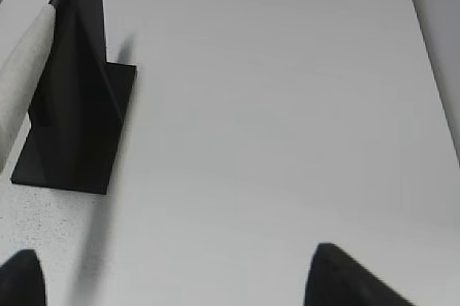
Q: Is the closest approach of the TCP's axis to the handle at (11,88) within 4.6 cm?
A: No.
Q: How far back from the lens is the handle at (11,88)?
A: 27.4 cm.
